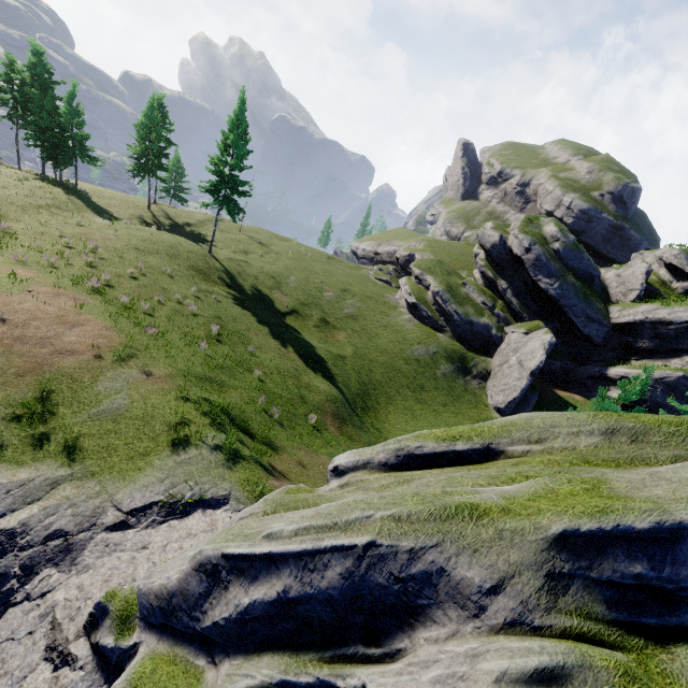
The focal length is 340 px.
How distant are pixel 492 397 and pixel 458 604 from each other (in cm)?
3424

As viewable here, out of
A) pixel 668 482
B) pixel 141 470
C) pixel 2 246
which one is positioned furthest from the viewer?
pixel 2 246

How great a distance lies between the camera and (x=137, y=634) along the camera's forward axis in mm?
6453

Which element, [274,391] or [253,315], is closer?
[274,391]

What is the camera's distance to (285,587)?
484 centimetres

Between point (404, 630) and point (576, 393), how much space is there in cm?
4087

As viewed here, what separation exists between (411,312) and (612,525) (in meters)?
40.7

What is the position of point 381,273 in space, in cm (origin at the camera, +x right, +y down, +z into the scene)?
(567, -1077, 5262)

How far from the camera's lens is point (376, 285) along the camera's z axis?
163 ft

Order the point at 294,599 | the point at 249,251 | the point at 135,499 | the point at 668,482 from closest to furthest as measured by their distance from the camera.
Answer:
the point at 668,482 < the point at 294,599 < the point at 135,499 < the point at 249,251

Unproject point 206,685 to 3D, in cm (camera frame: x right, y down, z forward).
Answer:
(-206, 514, 518)

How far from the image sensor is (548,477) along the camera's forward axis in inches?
176

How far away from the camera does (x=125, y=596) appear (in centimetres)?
698

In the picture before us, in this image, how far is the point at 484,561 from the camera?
3.86 m

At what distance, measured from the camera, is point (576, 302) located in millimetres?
35688

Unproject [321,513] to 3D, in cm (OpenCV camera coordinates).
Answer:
(-32, 246, 500)

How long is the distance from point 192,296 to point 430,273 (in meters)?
28.6

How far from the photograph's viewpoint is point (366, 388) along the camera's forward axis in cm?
3083

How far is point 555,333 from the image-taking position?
39.2 meters

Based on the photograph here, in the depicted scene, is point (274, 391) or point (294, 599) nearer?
point (294, 599)

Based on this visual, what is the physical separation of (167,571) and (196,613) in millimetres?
936

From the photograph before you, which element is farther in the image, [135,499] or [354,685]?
[135,499]

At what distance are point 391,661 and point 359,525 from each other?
1.57m
